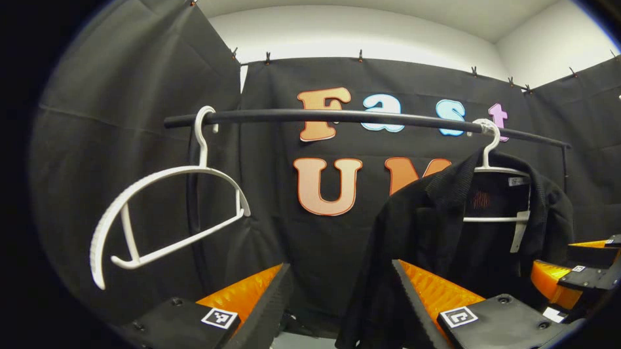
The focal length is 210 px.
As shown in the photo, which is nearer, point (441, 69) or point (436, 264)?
point (436, 264)

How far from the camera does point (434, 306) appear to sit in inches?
2.66

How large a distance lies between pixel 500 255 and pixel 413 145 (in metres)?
0.77

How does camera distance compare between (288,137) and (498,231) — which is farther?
(288,137)

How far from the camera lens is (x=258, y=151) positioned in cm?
96.7

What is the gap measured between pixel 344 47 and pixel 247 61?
62.6 cm

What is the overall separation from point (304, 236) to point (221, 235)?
37.9cm

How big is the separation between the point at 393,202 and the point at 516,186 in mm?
224

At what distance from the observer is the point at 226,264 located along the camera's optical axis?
2.395ft

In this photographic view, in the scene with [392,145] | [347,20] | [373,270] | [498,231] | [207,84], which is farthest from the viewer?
[347,20]

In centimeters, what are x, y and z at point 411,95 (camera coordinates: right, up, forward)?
(52.2, 48.0, 93.9)

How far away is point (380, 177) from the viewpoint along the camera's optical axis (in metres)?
0.89

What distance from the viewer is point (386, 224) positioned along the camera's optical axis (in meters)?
0.35

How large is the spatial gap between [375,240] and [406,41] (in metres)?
1.46

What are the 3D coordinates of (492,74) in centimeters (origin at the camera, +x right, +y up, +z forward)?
(132.6, 87.0, 94.4)

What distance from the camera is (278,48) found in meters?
1.11

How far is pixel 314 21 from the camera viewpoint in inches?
44.26

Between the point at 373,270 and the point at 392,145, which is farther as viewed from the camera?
the point at 392,145

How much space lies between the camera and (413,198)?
1.032 feet

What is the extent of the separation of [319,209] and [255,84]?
2.690 feet

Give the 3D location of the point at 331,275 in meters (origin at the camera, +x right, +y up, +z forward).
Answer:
(0.087, -0.564, 0.912)

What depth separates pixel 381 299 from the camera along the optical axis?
0.30 m

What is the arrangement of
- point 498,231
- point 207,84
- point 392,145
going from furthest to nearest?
1. point 392,145
2. point 207,84
3. point 498,231
